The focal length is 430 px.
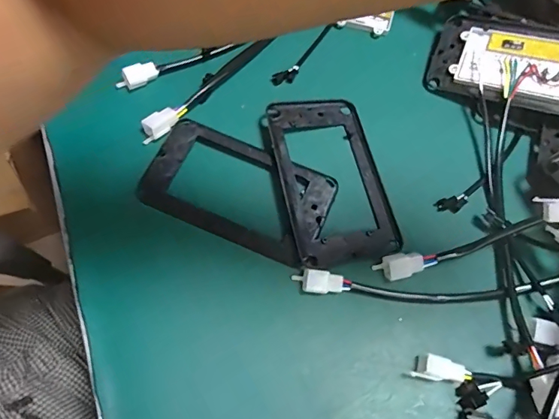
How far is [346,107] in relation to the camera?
0.414 metres

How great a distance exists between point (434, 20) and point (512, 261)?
0.915 ft

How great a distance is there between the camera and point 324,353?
0.325 metres

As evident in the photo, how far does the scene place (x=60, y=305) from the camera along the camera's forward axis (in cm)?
47.2

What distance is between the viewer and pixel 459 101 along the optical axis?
16.89 inches

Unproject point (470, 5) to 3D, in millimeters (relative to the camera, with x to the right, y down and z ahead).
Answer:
(200, -213, 453)

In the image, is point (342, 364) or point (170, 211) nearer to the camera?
point (342, 364)

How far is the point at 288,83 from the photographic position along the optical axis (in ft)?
1.394

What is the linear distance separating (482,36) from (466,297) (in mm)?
262

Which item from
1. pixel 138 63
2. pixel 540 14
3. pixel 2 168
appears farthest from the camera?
pixel 2 168

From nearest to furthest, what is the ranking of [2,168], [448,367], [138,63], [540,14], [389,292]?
1. [448,367]
2. [389,292]
3. [138,63]
4. [540,14]
5. [2,168]

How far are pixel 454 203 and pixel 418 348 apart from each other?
0.128 meters

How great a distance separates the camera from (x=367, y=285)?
34.2cm

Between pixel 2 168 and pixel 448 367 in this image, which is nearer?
pixel 448 367

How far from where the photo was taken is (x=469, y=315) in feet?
1.109

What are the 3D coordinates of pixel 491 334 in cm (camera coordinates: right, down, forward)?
(16.4, 9.6, 33.4)

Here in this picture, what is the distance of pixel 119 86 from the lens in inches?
16.24

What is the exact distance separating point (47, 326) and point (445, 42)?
0.502 meters

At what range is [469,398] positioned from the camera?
30.7 cm

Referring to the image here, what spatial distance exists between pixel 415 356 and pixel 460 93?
25.9cm

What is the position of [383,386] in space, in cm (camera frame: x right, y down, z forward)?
(7.6, 12.9, 31.7)

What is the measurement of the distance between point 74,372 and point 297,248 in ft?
0.829
